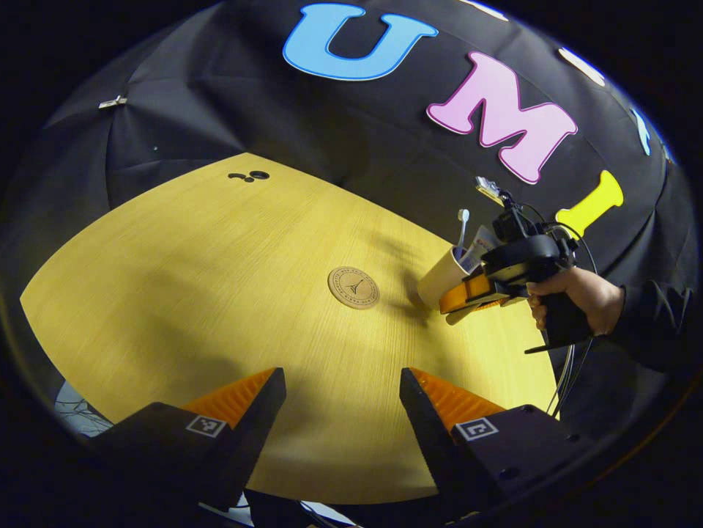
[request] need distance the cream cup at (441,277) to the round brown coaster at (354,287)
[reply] ~145 mm.
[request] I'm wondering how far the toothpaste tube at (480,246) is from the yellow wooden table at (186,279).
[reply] ~424 mm.
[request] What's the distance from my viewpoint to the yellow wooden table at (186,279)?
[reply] ~263 mm.
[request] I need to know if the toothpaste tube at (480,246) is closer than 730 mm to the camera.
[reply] Yes.
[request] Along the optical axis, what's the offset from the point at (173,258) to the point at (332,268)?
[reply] ~134 mm.
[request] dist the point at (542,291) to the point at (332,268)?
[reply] ~331 mm.
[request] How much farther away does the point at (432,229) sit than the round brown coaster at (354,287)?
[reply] ~296 mm.
